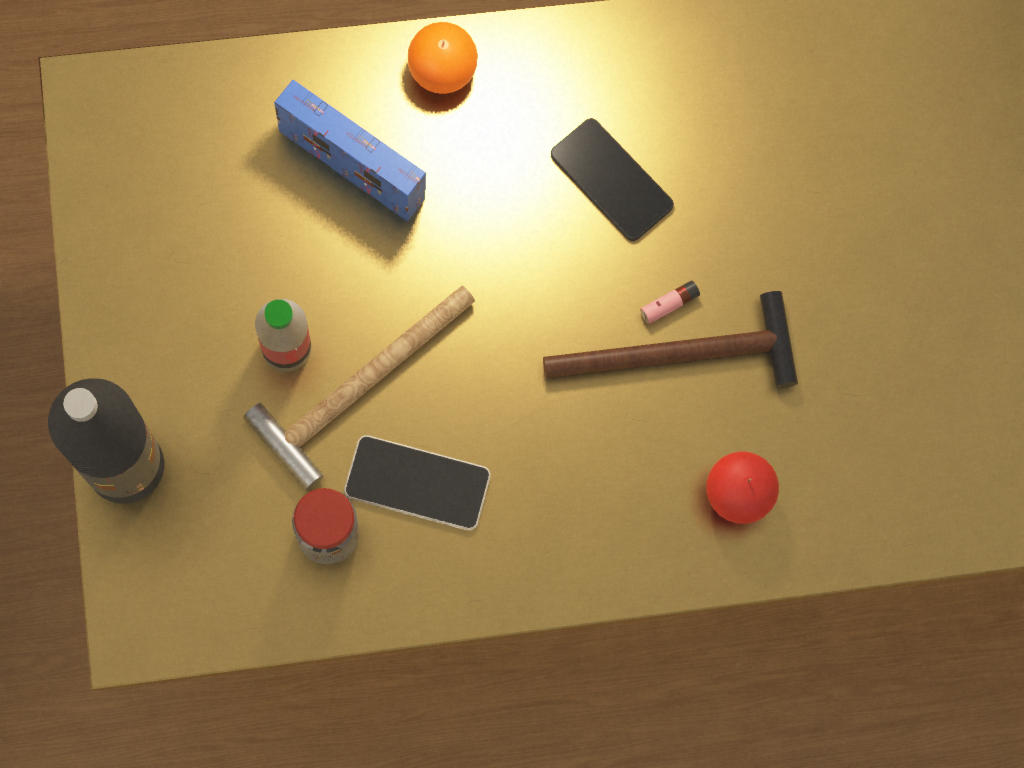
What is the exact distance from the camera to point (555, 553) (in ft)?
7.00

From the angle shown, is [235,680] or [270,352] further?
[235,680]

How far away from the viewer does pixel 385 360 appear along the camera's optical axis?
7.049 ft

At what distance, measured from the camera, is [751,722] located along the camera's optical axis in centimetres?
272.4

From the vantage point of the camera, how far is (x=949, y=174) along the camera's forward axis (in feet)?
7.44

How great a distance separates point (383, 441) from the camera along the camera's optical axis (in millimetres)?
2144

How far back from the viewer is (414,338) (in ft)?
7.08

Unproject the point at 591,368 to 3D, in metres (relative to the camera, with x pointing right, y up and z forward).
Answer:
(0.091, 0.018, 2.165)

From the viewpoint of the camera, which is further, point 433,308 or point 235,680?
point 235,680

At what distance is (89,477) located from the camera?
1980 mm

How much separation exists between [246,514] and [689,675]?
2.856 ft

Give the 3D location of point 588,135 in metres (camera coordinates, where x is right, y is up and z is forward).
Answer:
(0.091, 0.295, 2.245)

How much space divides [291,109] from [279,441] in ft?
1.24

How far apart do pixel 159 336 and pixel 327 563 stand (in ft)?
1.08

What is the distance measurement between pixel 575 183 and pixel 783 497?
17.41 inches

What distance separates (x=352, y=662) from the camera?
8.898 ft

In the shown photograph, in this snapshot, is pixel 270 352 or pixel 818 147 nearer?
pixel 270 352
